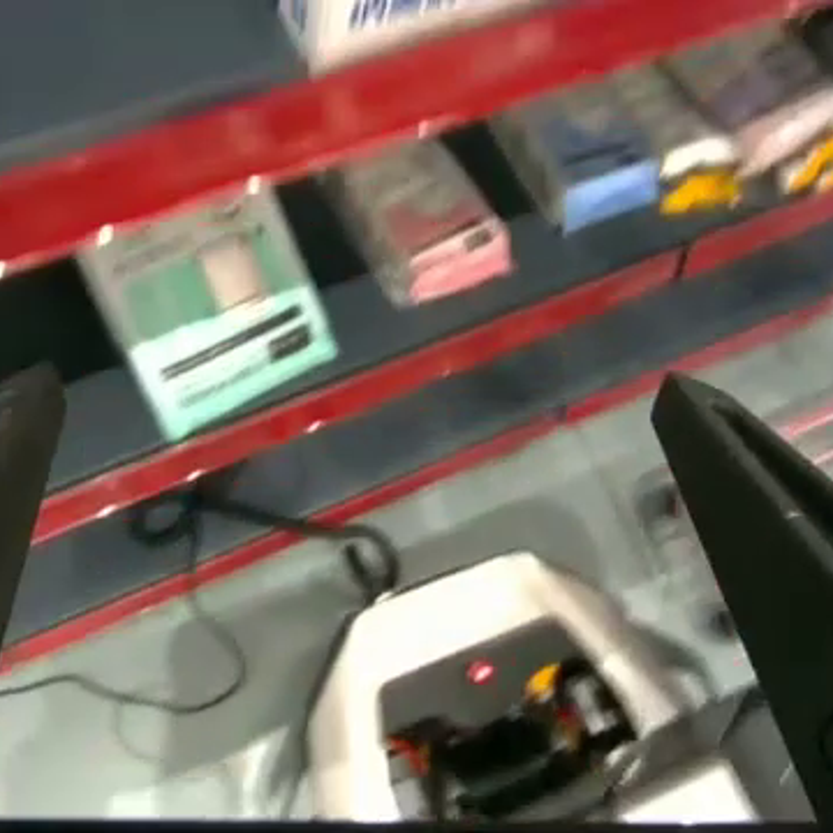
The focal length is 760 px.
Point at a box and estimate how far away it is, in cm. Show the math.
Pixel: (197, 278)
Edge pixels: (123, 348), (299, 260)
Apparent span = sqrt((299 - 123)^2 + (348 - 260)^2) = 197 px
Actual span ≈ 17.1 cm
Distance from the camera = focal length * actual span / apparent span = 760 * 17.1 / 197 = 66.0 cm
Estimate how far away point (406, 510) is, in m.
1.177
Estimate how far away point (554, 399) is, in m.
1.147
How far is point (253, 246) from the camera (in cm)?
65.5
